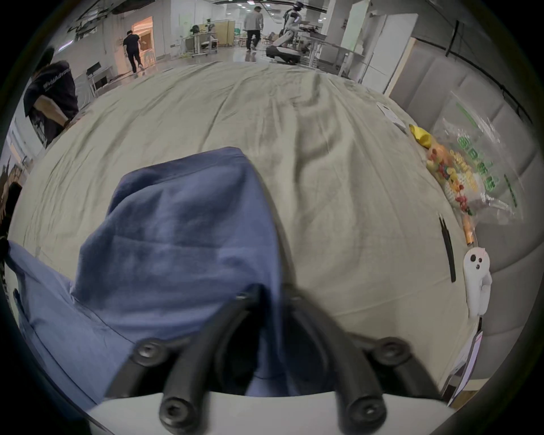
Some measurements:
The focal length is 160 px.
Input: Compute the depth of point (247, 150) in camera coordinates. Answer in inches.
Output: Approximately 6.4in.
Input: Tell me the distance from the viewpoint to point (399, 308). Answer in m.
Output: Estimated at 0.107m.
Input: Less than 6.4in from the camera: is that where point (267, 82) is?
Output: No
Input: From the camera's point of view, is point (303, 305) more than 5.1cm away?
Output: Yes
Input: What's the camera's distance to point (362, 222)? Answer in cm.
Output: Roughly 14.2cm.
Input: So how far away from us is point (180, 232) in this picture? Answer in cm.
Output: Close to 11.3cm.
